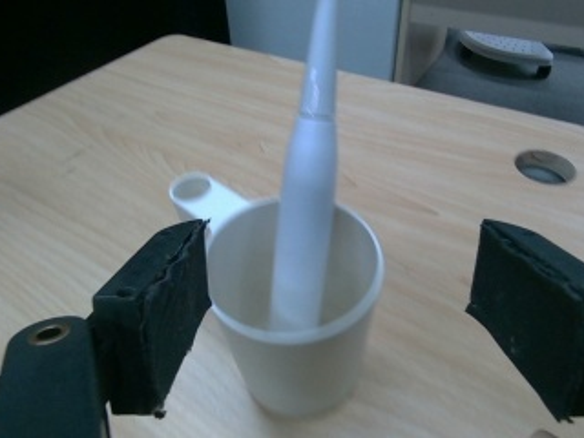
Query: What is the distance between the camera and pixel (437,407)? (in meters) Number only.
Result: 0.209
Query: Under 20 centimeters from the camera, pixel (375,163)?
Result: Nope
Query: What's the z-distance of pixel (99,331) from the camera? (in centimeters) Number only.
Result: 6.6
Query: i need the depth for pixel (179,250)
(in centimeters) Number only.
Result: 8.1
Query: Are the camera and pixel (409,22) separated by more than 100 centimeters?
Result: Yep
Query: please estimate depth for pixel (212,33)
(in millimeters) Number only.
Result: 1514
